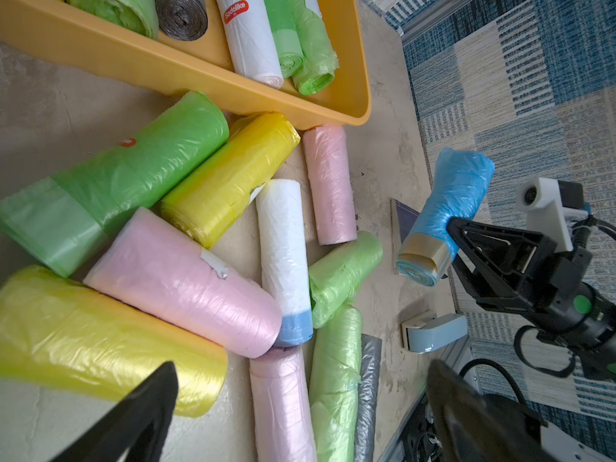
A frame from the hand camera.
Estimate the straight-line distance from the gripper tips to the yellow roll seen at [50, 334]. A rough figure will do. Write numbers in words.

twelve centimetres

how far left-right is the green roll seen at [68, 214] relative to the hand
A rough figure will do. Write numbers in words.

left twelve centimetres

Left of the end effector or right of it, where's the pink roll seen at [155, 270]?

left

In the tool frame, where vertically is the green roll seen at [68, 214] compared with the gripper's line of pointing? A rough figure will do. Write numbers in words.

up three centimetres

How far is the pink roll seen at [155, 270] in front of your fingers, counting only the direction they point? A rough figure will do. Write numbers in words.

six centimetres

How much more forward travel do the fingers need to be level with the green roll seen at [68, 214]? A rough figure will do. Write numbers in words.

six centimetres

